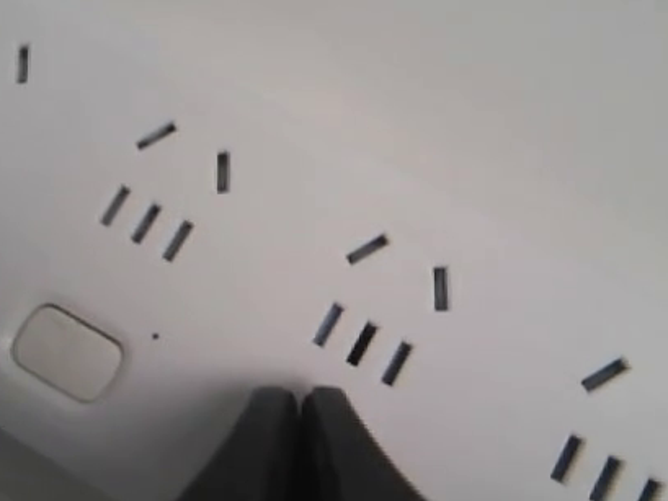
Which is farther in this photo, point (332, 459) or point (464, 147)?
point (464, 147)

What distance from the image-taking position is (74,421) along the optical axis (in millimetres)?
126

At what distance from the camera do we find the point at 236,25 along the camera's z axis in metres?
0.16

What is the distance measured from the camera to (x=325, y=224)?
0.13m

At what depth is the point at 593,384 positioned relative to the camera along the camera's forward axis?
0.427 feet

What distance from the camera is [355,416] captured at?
0.11m

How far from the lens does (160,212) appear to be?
13.2cm

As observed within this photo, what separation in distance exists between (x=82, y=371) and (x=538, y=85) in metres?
0.10

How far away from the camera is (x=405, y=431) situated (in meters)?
0.13

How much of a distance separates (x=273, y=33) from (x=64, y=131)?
4.5 centimetres

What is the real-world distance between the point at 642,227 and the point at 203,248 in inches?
3.09

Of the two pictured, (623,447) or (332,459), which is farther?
(623,447)

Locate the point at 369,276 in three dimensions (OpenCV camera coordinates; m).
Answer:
(0.006, 0.004, 0.131)

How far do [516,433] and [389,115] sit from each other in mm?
62

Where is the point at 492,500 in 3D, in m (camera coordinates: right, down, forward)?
(0.024, 0.038, 0.125)

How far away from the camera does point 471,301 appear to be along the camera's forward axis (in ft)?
0.43

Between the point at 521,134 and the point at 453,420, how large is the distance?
56mm

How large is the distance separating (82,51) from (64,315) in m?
0.05

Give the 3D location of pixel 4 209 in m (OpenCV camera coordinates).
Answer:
(-0.055, -0.007, 0.132)

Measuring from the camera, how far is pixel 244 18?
0.511 feet

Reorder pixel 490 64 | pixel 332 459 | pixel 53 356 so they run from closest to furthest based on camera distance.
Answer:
pixel 332 459, pixel 53 356, pixel 490 64

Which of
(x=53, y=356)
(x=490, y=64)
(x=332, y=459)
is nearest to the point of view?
(x=332, y=459)
